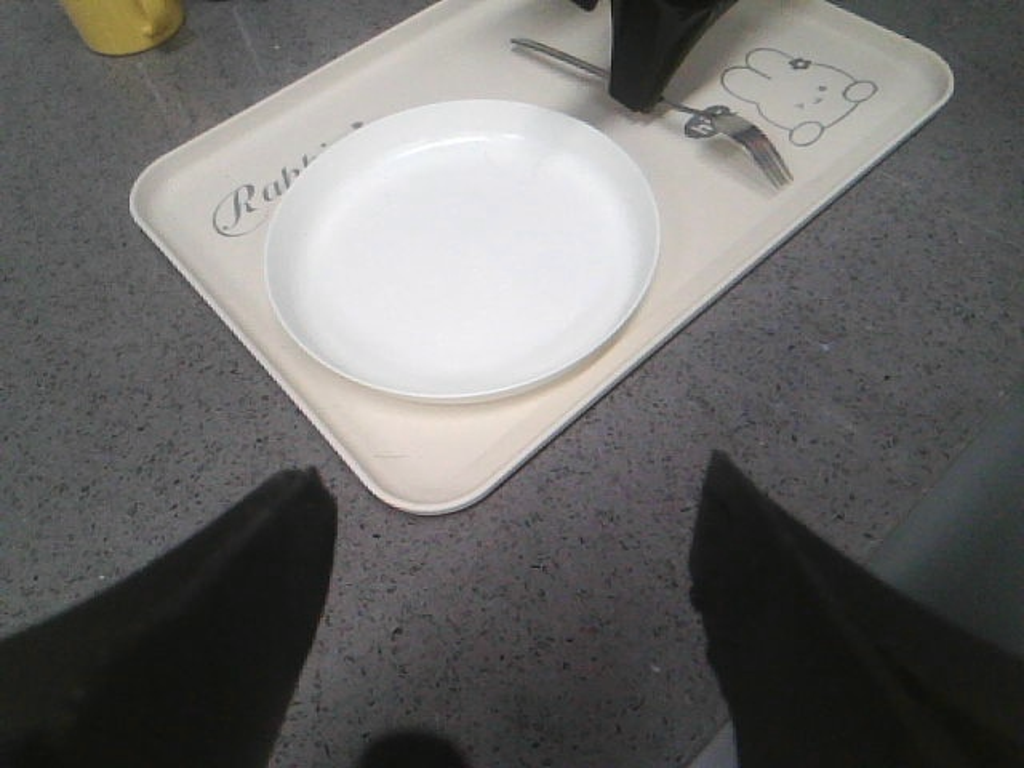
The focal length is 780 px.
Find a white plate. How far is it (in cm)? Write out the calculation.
Location: (464, 248)
Edges: (266, 251), (656, 251)
Span in the image = 656 - 266 = 390 px
Physical span ≈ 18.0 cm
Distance from the camera = focal length * physical span / span in the image = 780 * 18.0 / 390 = 36.0 cm
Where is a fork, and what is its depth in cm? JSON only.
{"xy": [733, 127], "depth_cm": 41.4}
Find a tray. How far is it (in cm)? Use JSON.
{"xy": [432, 460], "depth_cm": 32.0}
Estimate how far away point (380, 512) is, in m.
0.311
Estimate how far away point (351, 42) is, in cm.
49.3
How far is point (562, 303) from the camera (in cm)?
35.7
